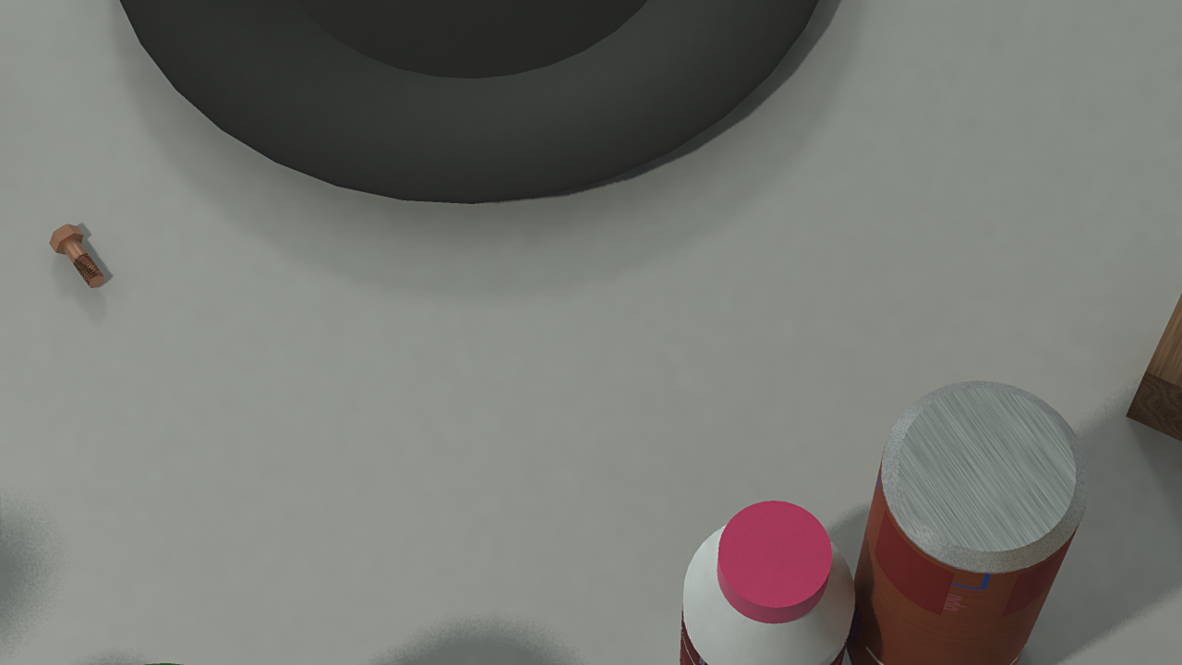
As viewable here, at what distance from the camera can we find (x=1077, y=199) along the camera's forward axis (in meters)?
0.809

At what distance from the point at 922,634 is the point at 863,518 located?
0.319 ft

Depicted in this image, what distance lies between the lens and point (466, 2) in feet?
2.763

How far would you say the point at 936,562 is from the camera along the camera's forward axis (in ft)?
2.032

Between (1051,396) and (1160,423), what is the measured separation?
3.5 cm

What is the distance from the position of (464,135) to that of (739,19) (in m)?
0.102

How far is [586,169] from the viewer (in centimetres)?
80.0

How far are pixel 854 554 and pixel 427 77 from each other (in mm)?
219

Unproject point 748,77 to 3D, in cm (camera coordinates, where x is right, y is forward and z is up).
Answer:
(5.2, 81.4, 8.5)

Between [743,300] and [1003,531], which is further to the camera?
[743,300]

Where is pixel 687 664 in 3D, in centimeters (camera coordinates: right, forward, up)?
(2.8, 70.2, -9.5)

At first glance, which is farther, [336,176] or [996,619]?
[336,176]

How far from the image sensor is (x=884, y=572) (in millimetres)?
655

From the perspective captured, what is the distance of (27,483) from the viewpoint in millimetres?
772

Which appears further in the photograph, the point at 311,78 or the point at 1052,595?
the point at 311,78

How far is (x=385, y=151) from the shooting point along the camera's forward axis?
31.76 inches

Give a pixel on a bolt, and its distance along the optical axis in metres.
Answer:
(76, 253), 0.798 metres

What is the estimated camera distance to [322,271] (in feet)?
2.633
